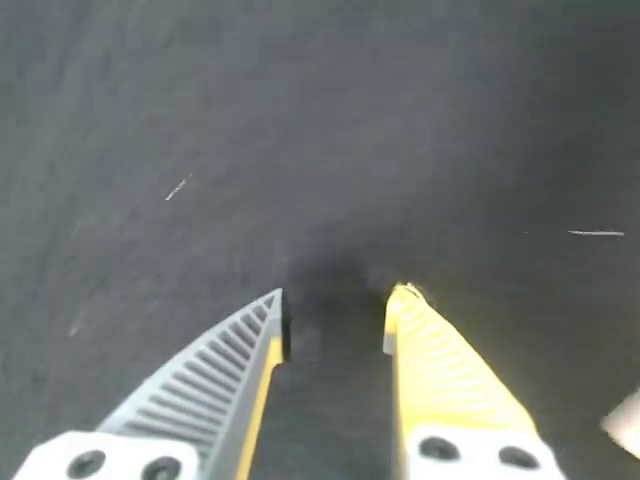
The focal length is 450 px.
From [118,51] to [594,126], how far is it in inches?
4.83

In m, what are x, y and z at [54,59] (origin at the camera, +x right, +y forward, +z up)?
(-0.063, 0.113, 0.043)

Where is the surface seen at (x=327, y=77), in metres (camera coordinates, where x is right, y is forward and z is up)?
(0.005, 0.114, 0.039)

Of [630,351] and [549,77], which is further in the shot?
[630,351]

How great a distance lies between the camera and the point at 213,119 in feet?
0.388

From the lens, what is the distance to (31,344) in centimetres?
14.6

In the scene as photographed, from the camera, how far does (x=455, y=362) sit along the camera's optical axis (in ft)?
0.306

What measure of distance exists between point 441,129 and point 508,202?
0.029 metres

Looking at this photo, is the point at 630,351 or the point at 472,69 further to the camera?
the point at 630,351

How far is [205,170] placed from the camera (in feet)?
0.407

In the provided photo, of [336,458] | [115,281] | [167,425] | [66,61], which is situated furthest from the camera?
[336,458]

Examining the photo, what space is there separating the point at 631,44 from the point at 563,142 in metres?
0.027

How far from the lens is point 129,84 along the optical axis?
11.5 cm

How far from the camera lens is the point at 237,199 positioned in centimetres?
12.7

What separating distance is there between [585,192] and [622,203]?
0.039ft

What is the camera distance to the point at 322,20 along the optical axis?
11.1 cm

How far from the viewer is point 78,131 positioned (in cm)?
12.0

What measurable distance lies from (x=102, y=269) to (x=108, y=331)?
2.2 centimetres

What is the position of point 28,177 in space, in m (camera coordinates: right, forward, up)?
(-0.077, 0.125, 0.015)

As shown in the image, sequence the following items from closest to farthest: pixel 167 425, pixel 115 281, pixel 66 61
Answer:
pixel 167 425
pixel 66 61
pixel 115 281

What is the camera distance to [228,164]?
0.404ft

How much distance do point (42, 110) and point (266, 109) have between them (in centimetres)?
5.8

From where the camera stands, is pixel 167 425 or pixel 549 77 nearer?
pixel 167 425
